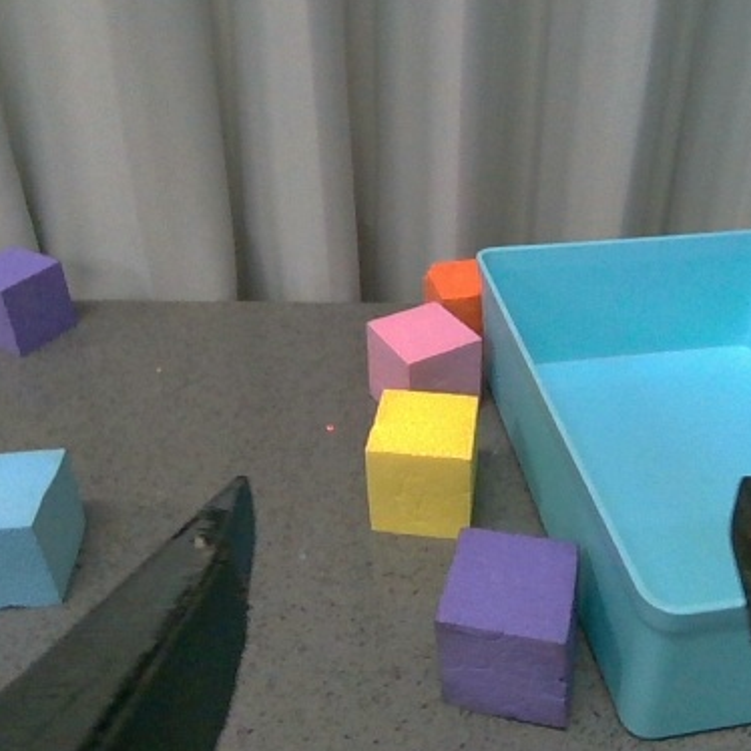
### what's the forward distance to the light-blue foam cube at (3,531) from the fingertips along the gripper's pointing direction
21.2 centimeters.

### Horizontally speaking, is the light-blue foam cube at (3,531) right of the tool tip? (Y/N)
N.

